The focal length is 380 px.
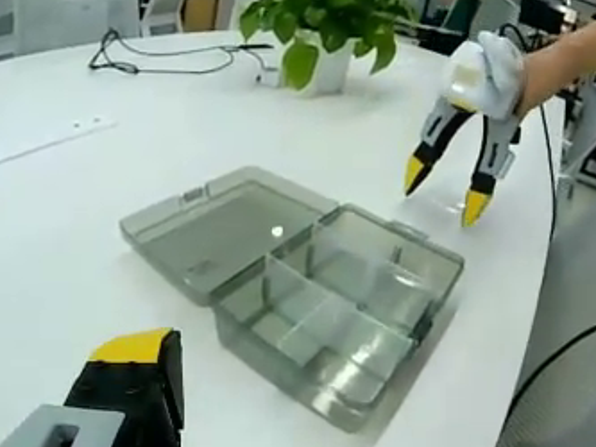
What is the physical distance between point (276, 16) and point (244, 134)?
0.277m

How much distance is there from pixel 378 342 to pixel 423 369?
3.8 centimetres

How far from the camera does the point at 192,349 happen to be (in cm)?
24.0

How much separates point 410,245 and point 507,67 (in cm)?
17.2

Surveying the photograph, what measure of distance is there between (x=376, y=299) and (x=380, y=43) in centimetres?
53.6

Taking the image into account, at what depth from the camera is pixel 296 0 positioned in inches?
24.10

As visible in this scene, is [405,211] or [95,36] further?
[95,36]

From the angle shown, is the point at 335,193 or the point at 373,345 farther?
the point at 335,193

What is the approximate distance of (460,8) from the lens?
5.601ft

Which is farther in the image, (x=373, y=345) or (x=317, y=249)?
(x=317, y=249)

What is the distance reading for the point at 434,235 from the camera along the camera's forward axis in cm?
38.0

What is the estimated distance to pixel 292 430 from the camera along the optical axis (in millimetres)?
202

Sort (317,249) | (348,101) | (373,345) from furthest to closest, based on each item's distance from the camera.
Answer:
(348,101), (317,249), (373,345)

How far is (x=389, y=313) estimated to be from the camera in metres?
0.285

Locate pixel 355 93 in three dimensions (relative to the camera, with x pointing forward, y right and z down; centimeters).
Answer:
(76.8, 11.7, -27.8)

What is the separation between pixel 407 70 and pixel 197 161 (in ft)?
3.002

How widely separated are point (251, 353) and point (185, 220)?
13.7cm

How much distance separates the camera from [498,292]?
31.3cm

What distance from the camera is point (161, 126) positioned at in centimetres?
51.2

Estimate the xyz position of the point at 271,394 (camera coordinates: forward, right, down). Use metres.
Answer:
(0.221, -0.022, 0.107)

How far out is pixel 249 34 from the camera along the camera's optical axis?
63.0 centimetres

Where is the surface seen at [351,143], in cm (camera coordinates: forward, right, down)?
(54.9, 7.9, -11.9)

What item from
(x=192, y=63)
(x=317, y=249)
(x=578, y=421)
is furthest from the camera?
(x=192, y=63)
